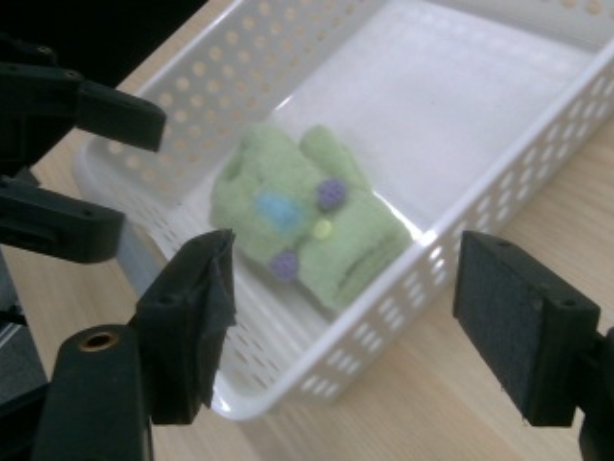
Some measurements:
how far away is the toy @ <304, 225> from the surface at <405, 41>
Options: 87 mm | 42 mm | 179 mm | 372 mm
179 mm
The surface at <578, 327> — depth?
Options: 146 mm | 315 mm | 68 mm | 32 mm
68 mm
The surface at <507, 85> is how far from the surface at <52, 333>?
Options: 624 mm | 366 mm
366 mm
